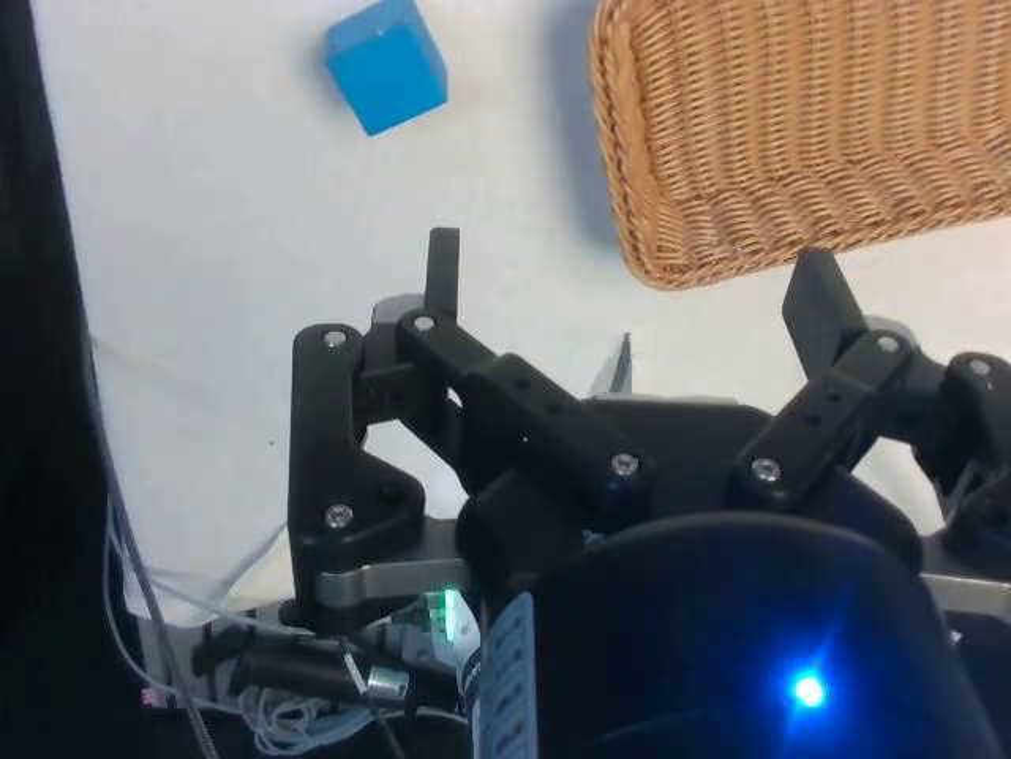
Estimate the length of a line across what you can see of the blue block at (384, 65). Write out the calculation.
Physical span ≈ 5.8 cm
Opposite edges: (340, 88), (433, 41)
Span in pixels = √((433 − 340)² + (88 − 41)²) = 104 px
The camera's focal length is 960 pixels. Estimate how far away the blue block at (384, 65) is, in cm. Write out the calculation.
Depth = focal length × physical span / span in pixels = 960 × 5.8 / 104 = 53.5 cm
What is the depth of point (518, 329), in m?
0.692
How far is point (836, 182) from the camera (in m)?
0.605
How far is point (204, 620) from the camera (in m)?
0.868
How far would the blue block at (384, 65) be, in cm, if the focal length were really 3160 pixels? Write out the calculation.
Depth = focal length × physical span / span in pixels = 3160 × 5.8 / 104 = 176.2 cm
